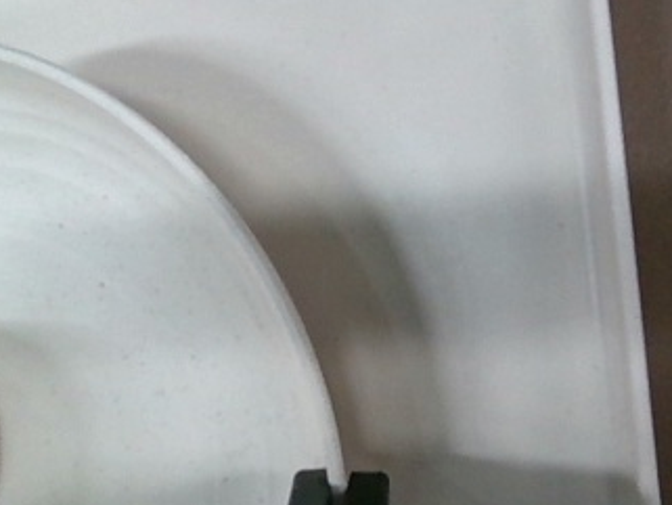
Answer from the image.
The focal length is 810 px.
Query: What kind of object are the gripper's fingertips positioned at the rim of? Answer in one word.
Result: Dish
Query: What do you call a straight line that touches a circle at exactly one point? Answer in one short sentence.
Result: It is called a tangent.
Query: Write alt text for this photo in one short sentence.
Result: A pale round dish casts a curved shadow on a white tray, with two dark gripper tips at its rim.
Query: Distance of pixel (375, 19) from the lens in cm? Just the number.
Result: 16.8
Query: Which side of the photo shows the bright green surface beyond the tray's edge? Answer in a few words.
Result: Right side, but it's brown, not green.
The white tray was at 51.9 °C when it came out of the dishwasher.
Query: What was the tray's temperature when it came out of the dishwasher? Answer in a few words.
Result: 51.9 °C
